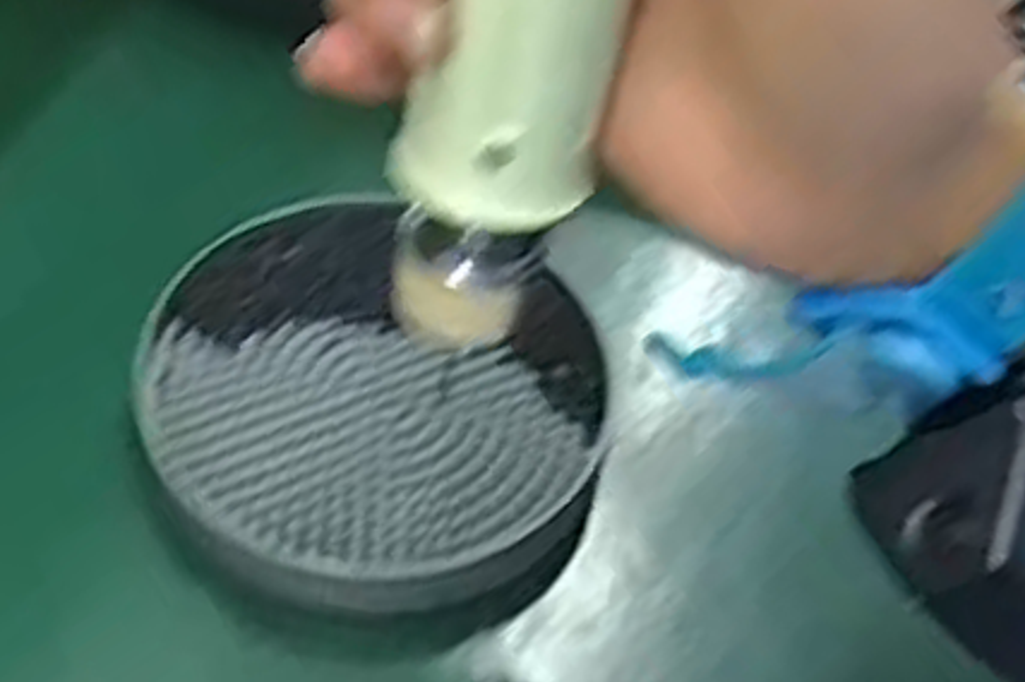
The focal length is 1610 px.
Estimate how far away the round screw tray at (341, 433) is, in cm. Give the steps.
Endpoints: (130, 408), (609, 408)
True span ~ 11.7 cm
Span in pixels = 609 - 130 = 479 px
Distance from the camera = focal length * true span / span in pixels = 1610 * 11.7 / 479 = 39.3 cm
